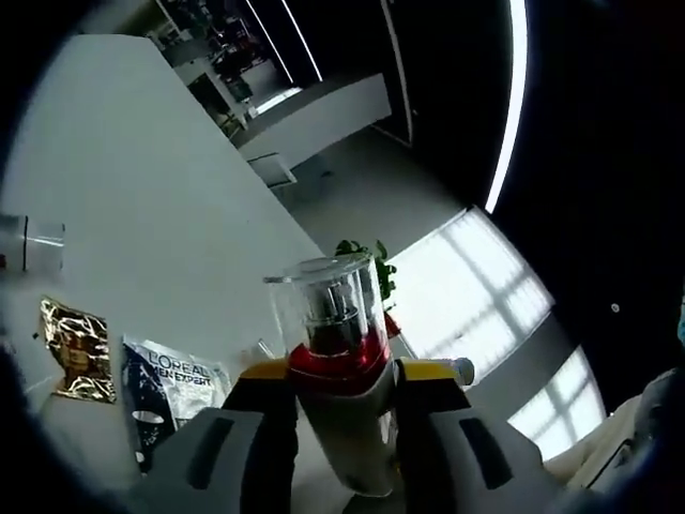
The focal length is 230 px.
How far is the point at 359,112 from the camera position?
261.2cm

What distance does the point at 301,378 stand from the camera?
0.255ft

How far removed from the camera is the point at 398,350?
223.1 cm

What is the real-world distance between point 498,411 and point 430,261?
2.02 m

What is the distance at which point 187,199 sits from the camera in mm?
300

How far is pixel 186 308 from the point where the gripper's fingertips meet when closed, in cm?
18.2

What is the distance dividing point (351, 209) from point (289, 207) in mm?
971

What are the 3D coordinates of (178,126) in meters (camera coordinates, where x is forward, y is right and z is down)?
(0.356, -0.404, -0.307)

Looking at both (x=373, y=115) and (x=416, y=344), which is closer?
(x=416, y=344)

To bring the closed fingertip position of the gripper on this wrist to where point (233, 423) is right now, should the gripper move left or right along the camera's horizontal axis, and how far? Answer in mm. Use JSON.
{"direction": "left", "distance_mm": 34}

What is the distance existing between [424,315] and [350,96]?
280.5 centimetres

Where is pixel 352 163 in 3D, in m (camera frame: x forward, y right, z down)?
(3.377, 0.078, -1.465)

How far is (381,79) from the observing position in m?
2.30

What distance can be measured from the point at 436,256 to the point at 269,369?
2.72 m

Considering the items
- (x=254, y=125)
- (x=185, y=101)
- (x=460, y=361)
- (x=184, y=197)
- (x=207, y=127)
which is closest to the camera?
(x=460, y=361)

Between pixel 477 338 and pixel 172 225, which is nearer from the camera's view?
pixel 172 225

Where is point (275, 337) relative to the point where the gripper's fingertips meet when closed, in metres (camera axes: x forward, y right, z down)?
(0.218, -0.116, 0.085)

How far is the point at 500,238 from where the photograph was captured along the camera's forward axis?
95.29 inches

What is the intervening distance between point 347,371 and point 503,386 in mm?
2752

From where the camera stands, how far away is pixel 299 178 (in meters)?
3.48

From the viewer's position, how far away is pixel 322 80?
2.48 m

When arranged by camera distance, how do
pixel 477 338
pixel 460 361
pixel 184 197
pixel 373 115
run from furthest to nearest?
pixel 373 115 > pixel 477 338 > pixel 184 197 > pixel 460 361

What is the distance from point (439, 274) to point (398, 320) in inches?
28.15

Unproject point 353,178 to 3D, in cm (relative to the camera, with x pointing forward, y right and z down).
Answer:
(324.7, 8.9, -115.8)

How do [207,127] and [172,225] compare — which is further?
[207,127]

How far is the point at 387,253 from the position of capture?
106.43 inches

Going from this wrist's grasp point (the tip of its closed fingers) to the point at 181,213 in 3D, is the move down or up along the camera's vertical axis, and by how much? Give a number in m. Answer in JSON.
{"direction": "up", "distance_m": 0.113}
